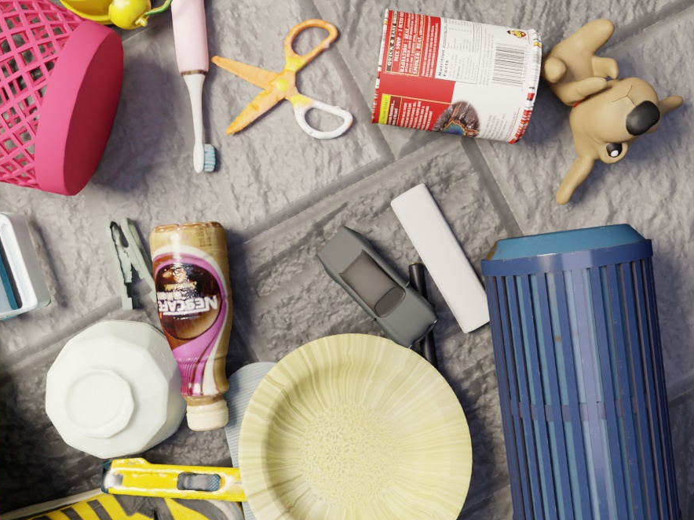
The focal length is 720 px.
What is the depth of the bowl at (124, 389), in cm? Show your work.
Edges: (45, 403), (185, 403)
Actual span ≈ 11.4 cm
Span in pixels = 185 − 45 = 140 px
Depth = focal length × actual span ÷ span in pixels = 720 × 11.4 ÷ 140 = 58.6 cm
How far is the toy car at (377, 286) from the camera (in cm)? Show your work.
Edges: (329, 239), (425, 335)
Actual span ≈ 11.1 cm
Span in pixels = √((425 − 329)² + (335 − 239)²) = 136 px
Depth = focal length × actual span ÷ span in pixels = 720 × 11.1 ÷ 136 = 58.8 cm
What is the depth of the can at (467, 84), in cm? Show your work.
Edges: (377, 66), (537, 88)
Actual span ≈ 12.5 cm
Span in pixels = √((537 − 377)² + (88 − 66)²) = 162 px
Depth = focal length × actual span ÷ span in pixels = 720 × 12.5 ÷ 162 = 55.6 cm
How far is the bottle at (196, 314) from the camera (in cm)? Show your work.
Edges: (184, 224), (206, 431)
Actual span ≈ 16.8 cm
Span in pixels = √((206 − 184)² + (431 − 224)²) = 208 px
Depth = focal length × actual span ÷ span in pixels = 720 × 16.8 ÷ 208 = 58.2 cm
